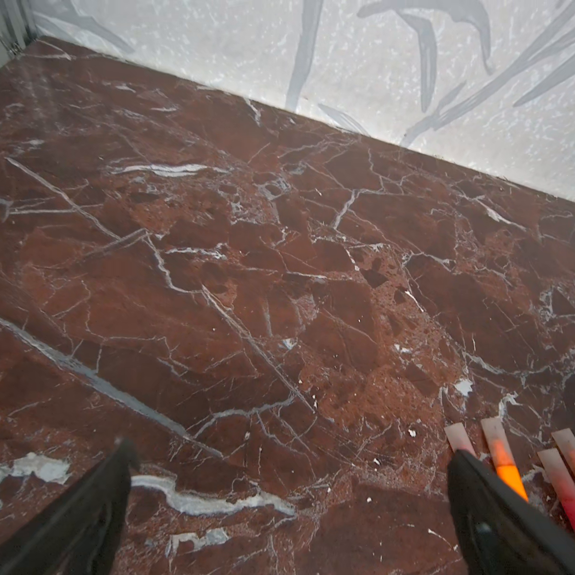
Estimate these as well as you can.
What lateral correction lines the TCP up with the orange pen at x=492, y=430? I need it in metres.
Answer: About 0.183 metres to the right.
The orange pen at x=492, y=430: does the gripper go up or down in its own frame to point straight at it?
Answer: It's down.
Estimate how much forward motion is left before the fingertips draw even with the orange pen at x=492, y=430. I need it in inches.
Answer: 5.5 inches.
